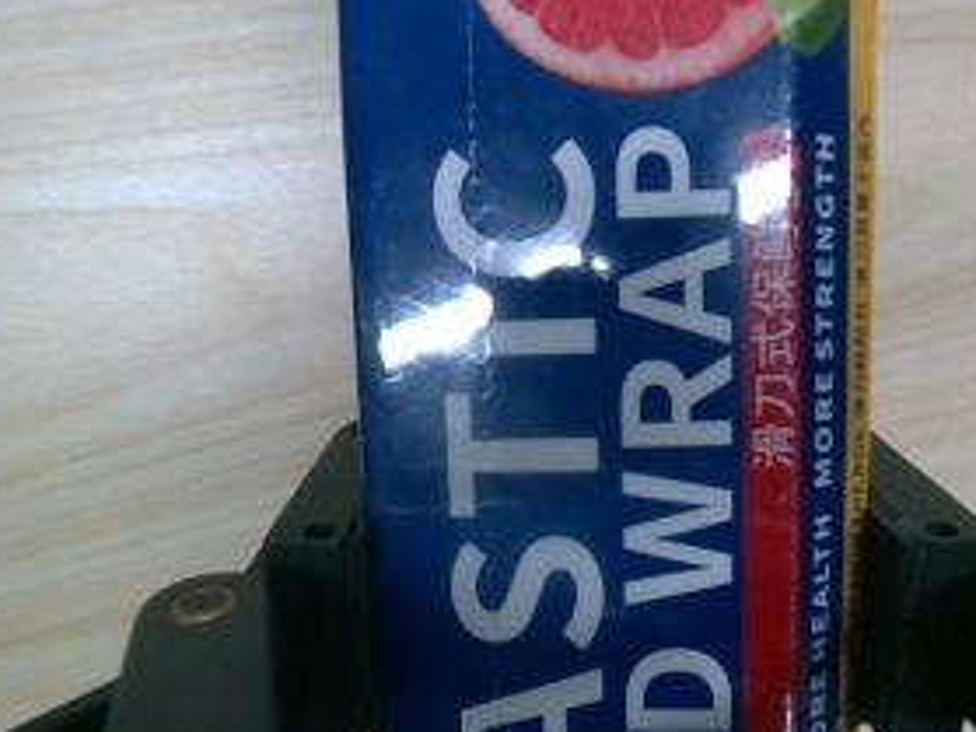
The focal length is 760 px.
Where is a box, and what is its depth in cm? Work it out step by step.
Position in the image: (606, 418)
Endpoints: (362, 416), (862, 416)
Apparent size = 862 - 362 = 500 px
Physical size: about 4.4 cm
Distance from the camera = focal length * physical size / apparent size = 760 * 4.4 / 500 = 6.7 cm
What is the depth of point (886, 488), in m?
0.076
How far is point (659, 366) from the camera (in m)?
0.063
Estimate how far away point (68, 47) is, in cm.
12.0
